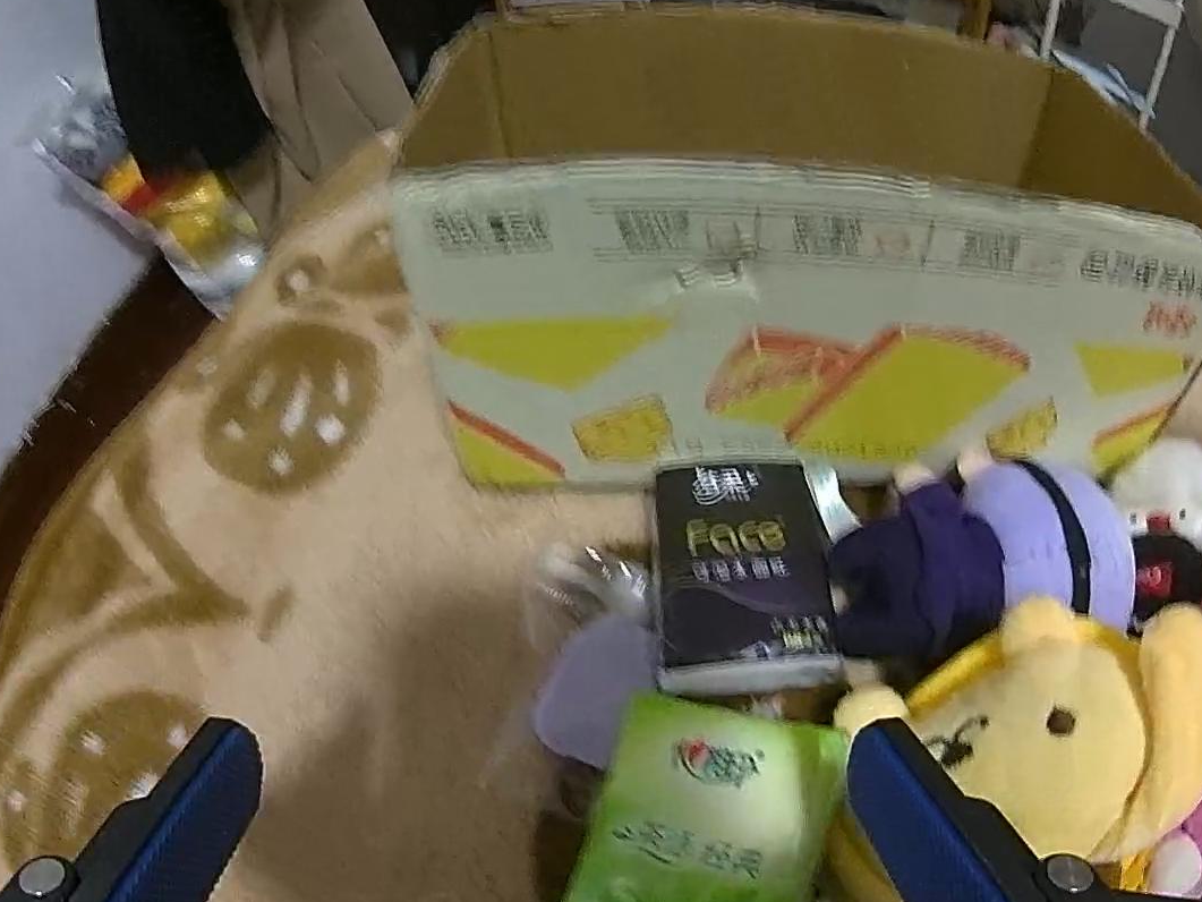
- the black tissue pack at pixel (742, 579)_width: 5 cm
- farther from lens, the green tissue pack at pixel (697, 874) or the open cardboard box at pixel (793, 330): The open cardboard box
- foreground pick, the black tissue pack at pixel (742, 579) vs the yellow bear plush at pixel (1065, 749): The yellow bear plush
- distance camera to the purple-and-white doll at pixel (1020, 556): 16 cm
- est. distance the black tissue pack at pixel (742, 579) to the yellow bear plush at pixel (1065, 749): 9 cm
